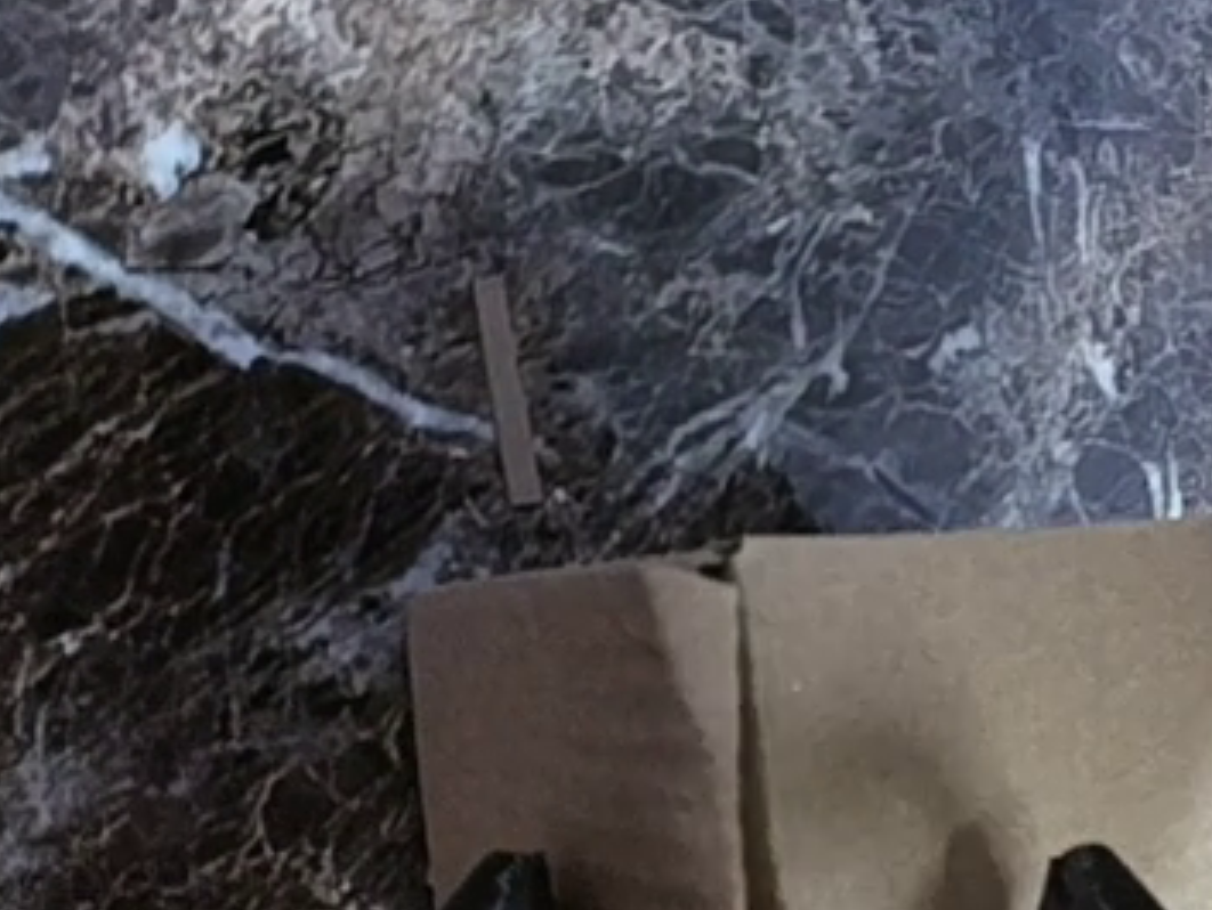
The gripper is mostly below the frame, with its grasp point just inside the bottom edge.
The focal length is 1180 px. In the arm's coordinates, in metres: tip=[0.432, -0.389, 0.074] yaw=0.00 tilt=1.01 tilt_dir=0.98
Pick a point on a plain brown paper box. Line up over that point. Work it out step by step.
Plain brown paper box: at (799, 768)
Where the gripper would land: (810, 907)
Gap right in the image ≈ -0.006 m
Gap up in the image ≈ 0.013 m
Image right, in the arm's axes = (cos(yaw), sin(yaw)) = (cos(0.00), sin(0.00)) = (1.000, 0.000)
Image up, in the arm's axes = (-sin(yaw), cos(yaw)) = (0.000, 1.000)
Move = gap right · image right + gap up · image up = -0.006 · (1.000, 0.000) + 0.013 · (0.000, 1.000) = (-0.006, 0.013) m
Goal = tip + move = (0.432, -0.389) + (-0.006, 0.013) = (0.426, -0.376) m
Length of the move = √((-0.006)² + 0.013²) = 0.014 m
Lined up already (within 0.02 m)? 0.014 < 0.02, so yes
